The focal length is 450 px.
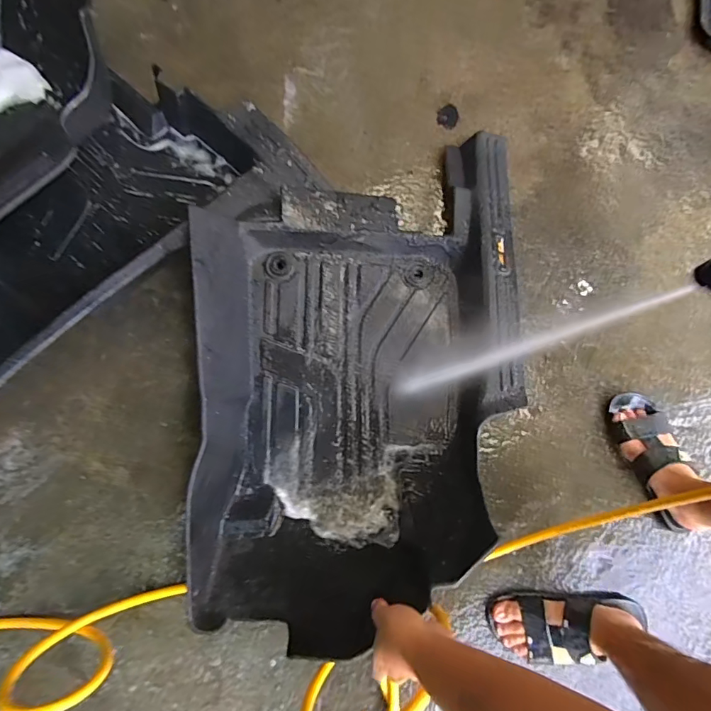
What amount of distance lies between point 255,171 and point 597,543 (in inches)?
40.37

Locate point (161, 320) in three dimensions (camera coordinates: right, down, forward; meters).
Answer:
(-0.416, -0.075, 0.973)

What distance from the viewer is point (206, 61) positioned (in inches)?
46.28

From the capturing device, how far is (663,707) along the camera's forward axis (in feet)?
1.89

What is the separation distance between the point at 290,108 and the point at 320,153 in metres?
0.16

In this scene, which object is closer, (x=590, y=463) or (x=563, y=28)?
(x=590, y=463)

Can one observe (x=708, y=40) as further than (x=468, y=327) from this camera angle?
Yes

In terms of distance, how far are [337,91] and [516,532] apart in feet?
3.64

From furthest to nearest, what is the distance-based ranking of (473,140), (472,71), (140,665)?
(472,71), (473,140), (140,665)

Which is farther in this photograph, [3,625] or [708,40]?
[708,40]

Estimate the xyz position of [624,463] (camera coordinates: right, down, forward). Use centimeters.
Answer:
(54.2, 21.9, 91.0)

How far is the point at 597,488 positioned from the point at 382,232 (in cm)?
68.1

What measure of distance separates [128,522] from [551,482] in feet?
2.77

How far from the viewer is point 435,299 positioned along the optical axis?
98.2 centimetres

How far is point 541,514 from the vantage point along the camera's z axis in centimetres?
88.4

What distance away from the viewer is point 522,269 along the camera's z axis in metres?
1.01

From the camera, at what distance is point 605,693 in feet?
2.66

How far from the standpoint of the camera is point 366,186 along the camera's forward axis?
1.08 meters

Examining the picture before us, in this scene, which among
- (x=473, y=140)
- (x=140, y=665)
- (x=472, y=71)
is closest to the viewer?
(x=140, y=665)

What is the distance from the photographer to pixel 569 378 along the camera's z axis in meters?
0.95

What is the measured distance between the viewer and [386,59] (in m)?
1.22

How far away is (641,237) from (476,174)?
40.2 centimetres

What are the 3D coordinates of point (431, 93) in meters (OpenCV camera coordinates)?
(0.190, -0.656, 1.158)
